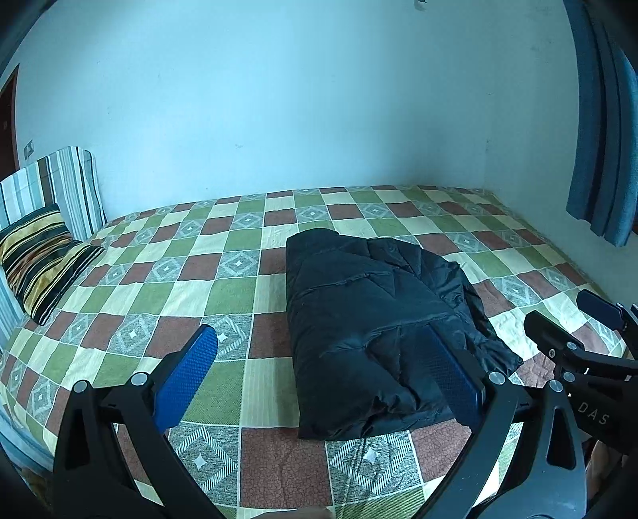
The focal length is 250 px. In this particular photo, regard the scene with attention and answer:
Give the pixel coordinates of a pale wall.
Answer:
[279, 100]

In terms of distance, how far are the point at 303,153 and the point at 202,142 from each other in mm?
406

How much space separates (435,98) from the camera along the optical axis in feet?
2.546

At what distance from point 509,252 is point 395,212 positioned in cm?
37.7

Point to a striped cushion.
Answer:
(40, 260)

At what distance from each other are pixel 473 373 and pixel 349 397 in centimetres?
15.3

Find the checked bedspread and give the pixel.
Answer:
(168, 288)

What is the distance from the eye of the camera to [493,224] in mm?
671

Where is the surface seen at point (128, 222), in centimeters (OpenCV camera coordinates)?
(-82.9, -16.2, 82.6)

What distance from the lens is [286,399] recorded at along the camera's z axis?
0.273m

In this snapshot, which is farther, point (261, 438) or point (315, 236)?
point (315, 236)

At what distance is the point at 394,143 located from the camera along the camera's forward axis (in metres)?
0.876

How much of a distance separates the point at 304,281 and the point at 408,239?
365 millimetres

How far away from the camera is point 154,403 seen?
56 mm

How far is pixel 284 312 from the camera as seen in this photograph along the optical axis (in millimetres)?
420

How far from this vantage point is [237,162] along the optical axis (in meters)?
0.866

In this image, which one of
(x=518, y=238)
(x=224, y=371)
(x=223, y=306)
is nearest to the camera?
(x=224, y=371)

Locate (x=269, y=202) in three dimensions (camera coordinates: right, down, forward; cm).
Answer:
(-17.0, -19.7, 82.7)

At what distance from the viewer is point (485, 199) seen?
0.859 m

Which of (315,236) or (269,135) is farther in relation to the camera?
(269,135)

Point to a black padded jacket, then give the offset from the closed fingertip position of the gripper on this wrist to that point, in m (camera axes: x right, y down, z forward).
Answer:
(379, 319), offset (0.069, 0.034, 0.135)
